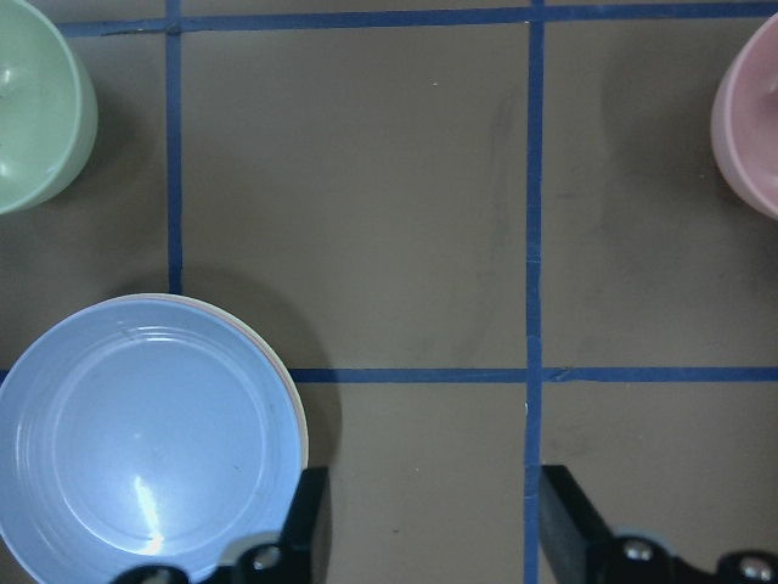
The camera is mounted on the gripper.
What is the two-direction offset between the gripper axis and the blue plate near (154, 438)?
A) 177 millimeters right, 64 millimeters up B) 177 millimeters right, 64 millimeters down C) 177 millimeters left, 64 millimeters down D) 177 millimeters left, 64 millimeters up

C

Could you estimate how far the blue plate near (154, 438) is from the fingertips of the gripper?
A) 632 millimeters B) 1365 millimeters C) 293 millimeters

C

